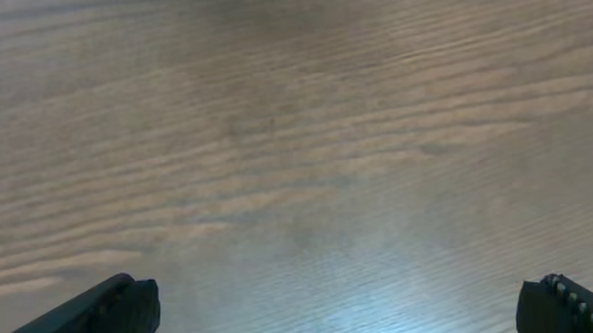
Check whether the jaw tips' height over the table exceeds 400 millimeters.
no

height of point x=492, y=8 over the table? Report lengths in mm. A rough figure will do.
0 millimeters

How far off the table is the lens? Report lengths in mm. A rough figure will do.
370 millimeters

